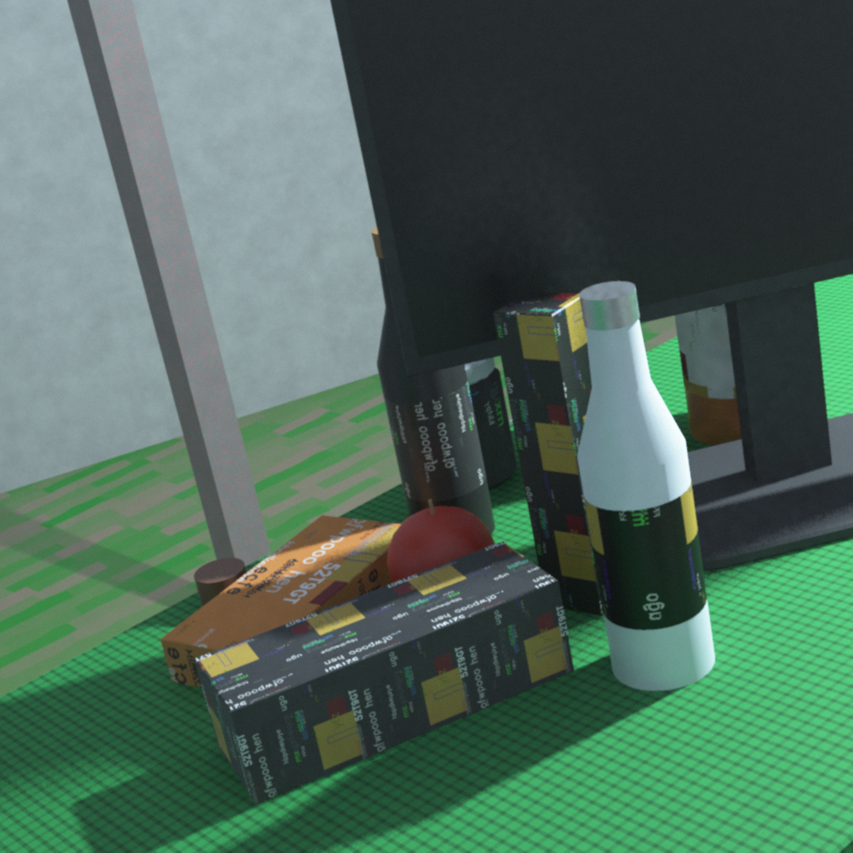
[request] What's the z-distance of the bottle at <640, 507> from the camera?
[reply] 83.1 cm
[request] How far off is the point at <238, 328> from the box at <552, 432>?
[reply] 296.6 cm
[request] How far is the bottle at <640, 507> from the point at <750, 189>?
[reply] 26.9 cm
